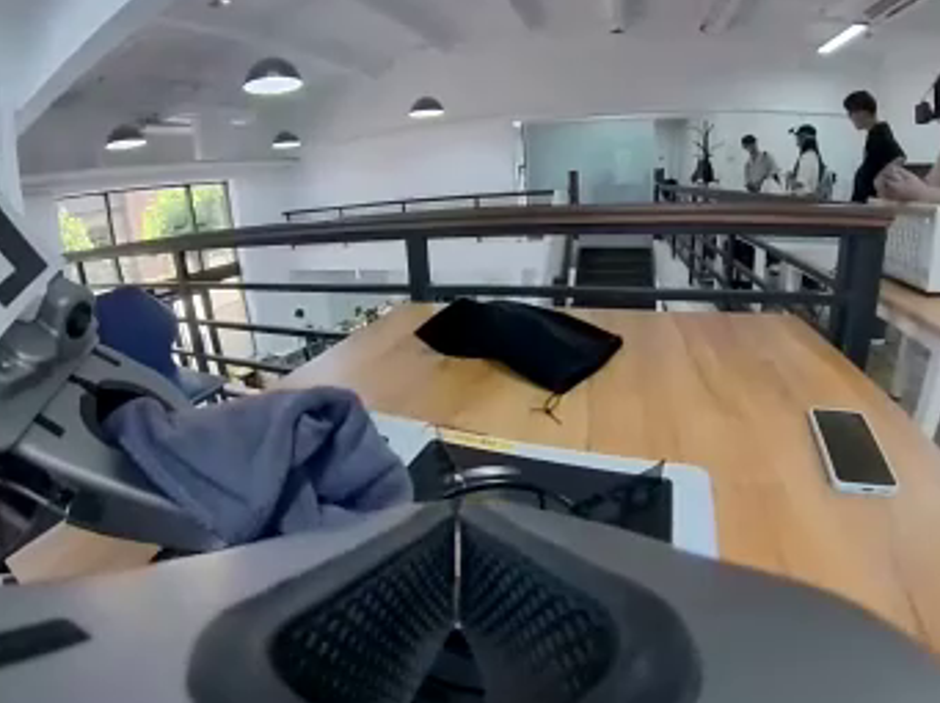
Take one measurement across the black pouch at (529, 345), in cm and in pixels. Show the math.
Real size ≈ 27.8 cm
Opposite edges: (448, 304), (591, 376)
Size in pixels = √((591 − 448)² + (376 − 304)²) = 160 px
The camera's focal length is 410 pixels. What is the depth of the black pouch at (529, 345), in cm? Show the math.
Distance = focal length × real size ÷ size in pixels = 410 × 27.8 ÷ 160 = 71.2 cm
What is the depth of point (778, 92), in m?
4.604
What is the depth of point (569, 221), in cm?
103.5
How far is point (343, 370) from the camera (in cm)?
71.9
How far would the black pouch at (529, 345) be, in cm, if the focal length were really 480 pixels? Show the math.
Distance = focal length × real size ÷ size in pixels = 480 × 27.8 ÷ 160 = 83.4 cm
